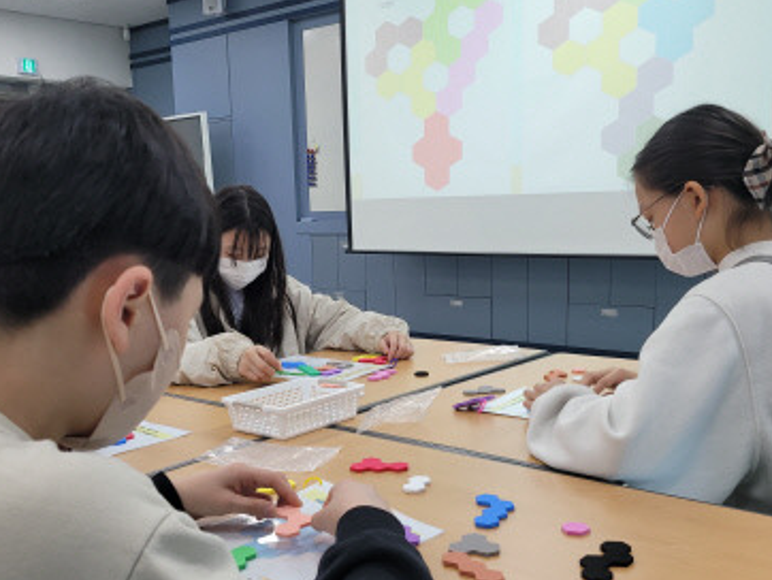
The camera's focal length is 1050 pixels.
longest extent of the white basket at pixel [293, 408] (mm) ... 212
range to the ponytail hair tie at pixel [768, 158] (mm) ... 1515
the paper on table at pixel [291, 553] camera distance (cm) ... 122.7
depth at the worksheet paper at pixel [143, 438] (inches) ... 66.9
